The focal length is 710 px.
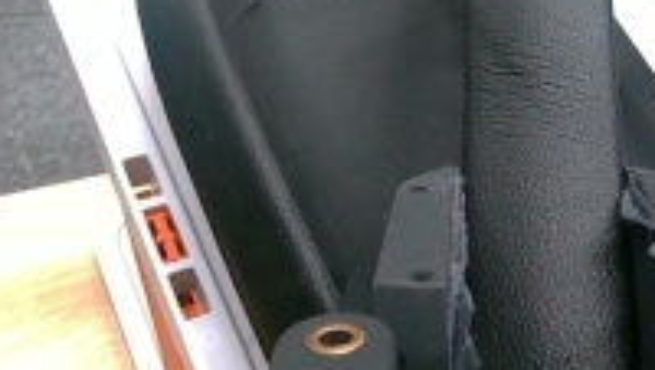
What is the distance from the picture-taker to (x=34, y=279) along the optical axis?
1.034 ft

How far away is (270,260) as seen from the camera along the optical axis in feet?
0.355

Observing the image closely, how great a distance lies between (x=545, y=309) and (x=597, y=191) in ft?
0.064

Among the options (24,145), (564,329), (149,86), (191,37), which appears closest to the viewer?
(564,329)

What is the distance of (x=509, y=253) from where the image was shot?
0.094 m

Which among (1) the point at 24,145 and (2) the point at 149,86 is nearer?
(2) the point at 149,86

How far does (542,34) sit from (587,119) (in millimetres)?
19

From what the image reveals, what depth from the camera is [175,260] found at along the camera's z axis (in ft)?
0.468

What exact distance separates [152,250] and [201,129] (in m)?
0.032

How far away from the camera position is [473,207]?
99mm

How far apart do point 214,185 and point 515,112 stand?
4.9 cm

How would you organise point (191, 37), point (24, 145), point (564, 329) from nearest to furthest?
point (564, 329) < point (191, 37) < point (24, 145)

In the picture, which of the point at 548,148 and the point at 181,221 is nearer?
the point at 548,148

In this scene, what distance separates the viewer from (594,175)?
9.7cm

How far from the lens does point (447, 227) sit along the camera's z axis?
87 mm

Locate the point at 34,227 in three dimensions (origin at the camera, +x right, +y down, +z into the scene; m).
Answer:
(-0.120, 0.019, 0.327)

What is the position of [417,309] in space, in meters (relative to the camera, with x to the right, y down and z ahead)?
(0.010, 0.013, 0.075)

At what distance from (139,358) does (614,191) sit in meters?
0.237

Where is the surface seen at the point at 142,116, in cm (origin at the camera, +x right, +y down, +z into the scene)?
(-3.7, -1.4, 15.8)

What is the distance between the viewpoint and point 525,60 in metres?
0.111

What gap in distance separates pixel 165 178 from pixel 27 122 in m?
1.019

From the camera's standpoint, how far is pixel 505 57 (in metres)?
0.113

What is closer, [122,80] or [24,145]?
[122,80]
